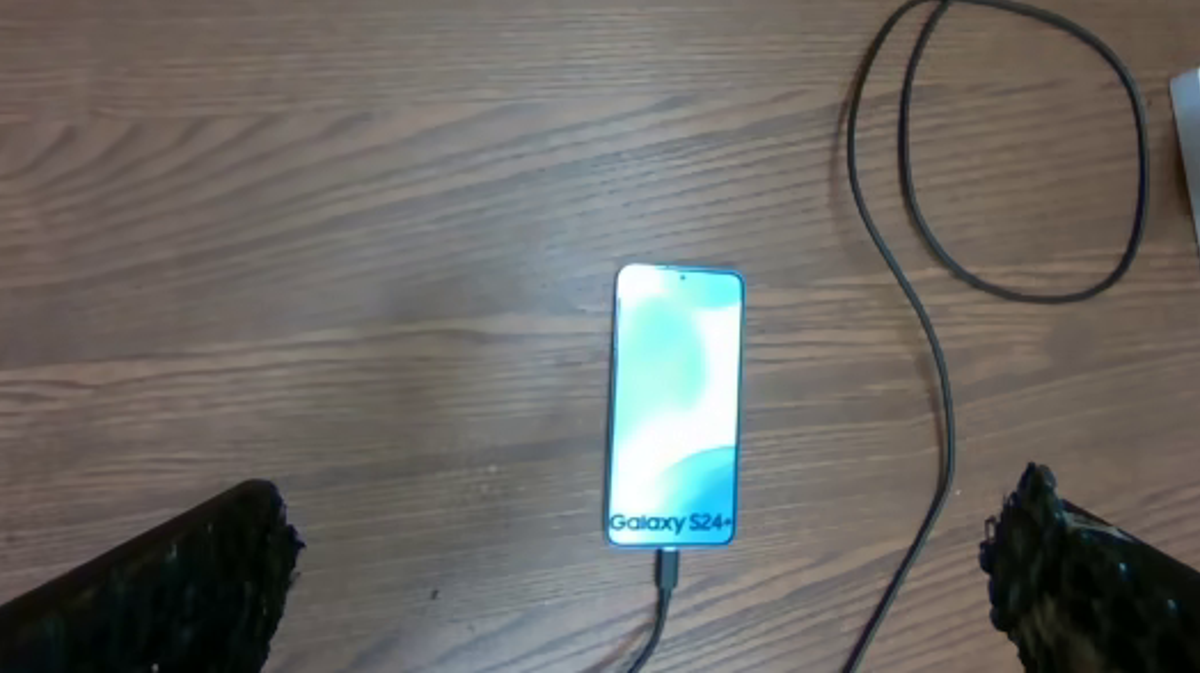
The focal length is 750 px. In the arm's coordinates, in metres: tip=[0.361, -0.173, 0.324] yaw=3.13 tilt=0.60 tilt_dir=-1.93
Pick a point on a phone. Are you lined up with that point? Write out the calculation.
Phone: at (644, 513)
Going straight down, the gripper lands at: (518, 381)
Offset right in the picture ≈ 0.073 m
Offset up in the picture ≈ -0.073 m
Picture right, in the arm's axes = (cos(yaw), sin(yaw)) = (cos(3.13), sin(3.13)) = (-1.000, 0.012)
Picture up, in the arm's axes = (-sin(yaw), cos(yaw)) = (-0.012, -1.000)
Move = offset right * picture right + offset up * picture up = 0.073 * (-1.000, 0.012) + (-0.073) * (-0.012, -1.000) = (-0.072, 0.074) m
Goal = tip + move = (0.361, -0.173) + (-0.072, 0.074) = (0.289, -0.099) m
Length of the move = sqrt((-0.072)^2 + 0.074^2) = 0.103 m
Lined up (within 0.02 m)? 0.103 >= 0.02, so no
